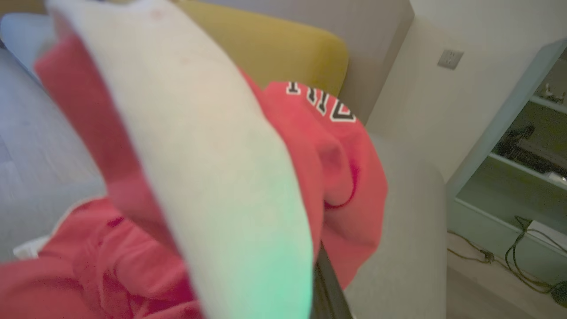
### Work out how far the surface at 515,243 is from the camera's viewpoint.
94.0 cm.

